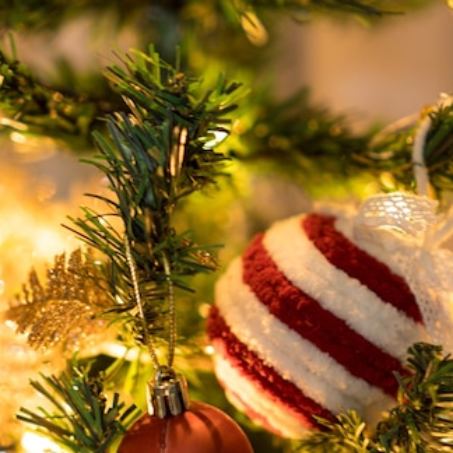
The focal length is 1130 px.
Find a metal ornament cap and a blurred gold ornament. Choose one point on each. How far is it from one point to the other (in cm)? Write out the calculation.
Metal ornament cap: at (167, 393), depth ≈ 32.5 cm
Blurred gold ornament: at (62, 304), depth ≈ 33.4 cm
Gap across the image ≈ 4.0 cm
Depth gap = 33.4 - 32.5 = 0.9 cm
Distance = √(gap across the image² + depth gap²) = √(4.0² + 0.9²) = 4.1 cm
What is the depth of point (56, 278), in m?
0.332
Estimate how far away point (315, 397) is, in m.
0.339
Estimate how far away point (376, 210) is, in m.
0.338
